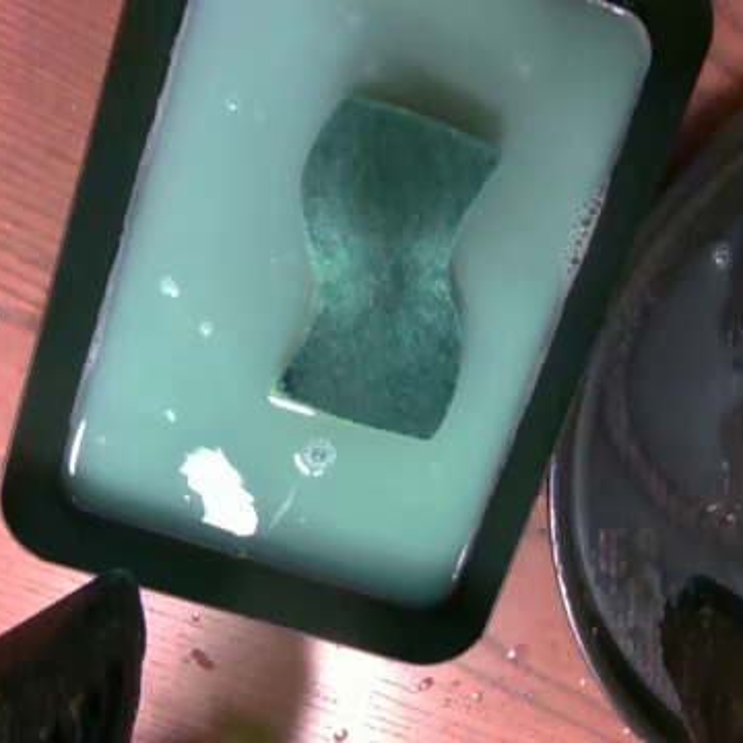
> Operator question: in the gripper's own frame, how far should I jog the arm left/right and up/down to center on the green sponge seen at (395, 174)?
left: 0.4 cm, up: 3.1 cm
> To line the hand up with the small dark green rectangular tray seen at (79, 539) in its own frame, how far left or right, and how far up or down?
left: 13.3 cm, down: 10.8 cm
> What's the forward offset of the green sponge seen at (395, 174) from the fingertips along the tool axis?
17.6 cm
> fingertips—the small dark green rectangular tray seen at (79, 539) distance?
22.3 cm
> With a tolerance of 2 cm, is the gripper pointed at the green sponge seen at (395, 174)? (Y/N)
N
